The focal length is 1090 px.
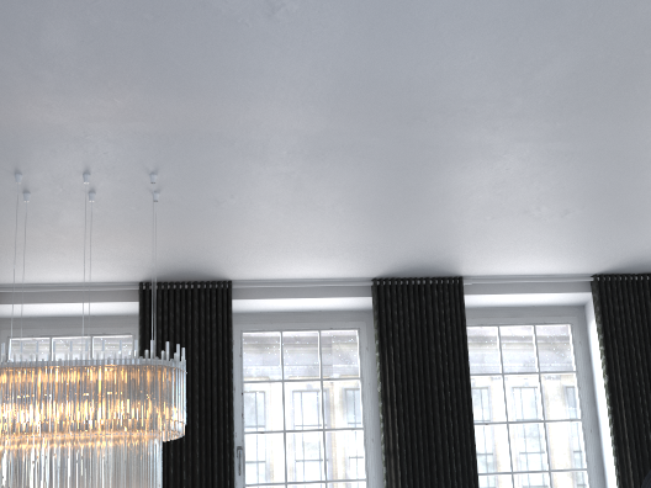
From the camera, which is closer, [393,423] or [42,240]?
[42,240]

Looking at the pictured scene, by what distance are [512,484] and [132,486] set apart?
128 inches

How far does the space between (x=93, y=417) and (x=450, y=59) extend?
2.25 meters

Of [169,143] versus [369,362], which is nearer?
[169,143]

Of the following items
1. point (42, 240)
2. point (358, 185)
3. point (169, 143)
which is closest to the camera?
point (169, 143)

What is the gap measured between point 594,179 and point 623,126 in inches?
26.7

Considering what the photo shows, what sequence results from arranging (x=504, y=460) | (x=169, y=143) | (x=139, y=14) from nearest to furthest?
(x=139, y=14), (x=169, y=143), (x=504, y=460)

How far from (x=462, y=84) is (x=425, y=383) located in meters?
2.98

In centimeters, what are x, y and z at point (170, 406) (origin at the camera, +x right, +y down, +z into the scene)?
(-71, 75, 509)

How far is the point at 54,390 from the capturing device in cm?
500

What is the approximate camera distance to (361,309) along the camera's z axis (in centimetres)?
768

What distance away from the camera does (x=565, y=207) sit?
20.2ft

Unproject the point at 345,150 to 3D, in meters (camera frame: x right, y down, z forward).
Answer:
(0.10, -0.45, 5.27)

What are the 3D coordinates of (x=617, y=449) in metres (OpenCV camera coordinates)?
(1.93, 1.36, 7.13)

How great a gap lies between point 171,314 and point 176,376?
6.50ft

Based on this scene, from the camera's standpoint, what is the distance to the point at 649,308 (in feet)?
24.3

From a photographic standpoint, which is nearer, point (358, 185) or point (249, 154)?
point (249, 154)

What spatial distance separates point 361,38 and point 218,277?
3208 mm

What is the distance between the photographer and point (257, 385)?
7.48 meters

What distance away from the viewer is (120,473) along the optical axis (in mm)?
4963

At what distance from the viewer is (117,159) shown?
526 centimetres

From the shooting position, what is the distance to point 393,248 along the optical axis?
6.73m

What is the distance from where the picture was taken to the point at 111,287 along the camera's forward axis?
7156 millimetres
